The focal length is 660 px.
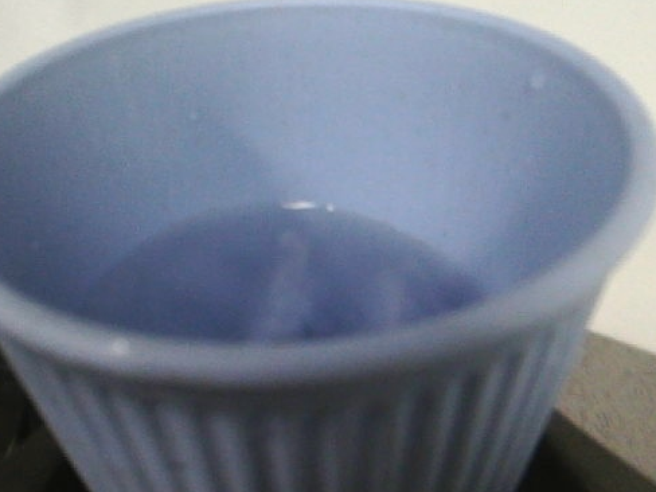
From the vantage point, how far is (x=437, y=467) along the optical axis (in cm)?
6.6

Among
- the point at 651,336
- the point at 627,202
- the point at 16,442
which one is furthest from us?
the point at 651,336

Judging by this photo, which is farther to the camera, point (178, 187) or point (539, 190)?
point (178, 187)

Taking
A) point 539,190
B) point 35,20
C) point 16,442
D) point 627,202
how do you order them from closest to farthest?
1. point 627,202
2. point 539,190
3. point 16,442
4. point 35,20

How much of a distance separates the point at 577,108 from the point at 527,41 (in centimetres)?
1.5

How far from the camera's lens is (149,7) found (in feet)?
1.39

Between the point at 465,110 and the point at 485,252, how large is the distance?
2.4 centimetres

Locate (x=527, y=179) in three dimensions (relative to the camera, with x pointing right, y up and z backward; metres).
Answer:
(0.029, 0.010, -0.098)

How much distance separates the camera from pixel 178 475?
6.2 cm

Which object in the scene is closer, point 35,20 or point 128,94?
point 128,94

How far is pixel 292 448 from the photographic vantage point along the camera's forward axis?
0.188 feet

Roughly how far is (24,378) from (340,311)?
0.08m

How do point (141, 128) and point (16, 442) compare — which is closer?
point (141, 128)

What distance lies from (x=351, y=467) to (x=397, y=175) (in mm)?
70

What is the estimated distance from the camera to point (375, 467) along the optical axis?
0.06 meters

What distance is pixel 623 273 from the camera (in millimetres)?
395

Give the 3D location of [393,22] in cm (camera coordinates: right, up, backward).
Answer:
(1.1, 3.7, -10.9)

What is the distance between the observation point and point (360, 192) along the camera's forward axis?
127mm

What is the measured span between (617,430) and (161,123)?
0.32 meters

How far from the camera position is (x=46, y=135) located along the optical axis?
9.4 cm

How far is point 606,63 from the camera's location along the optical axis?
0.34m

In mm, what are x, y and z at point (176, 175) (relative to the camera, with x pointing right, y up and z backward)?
(-27, 13, -117)
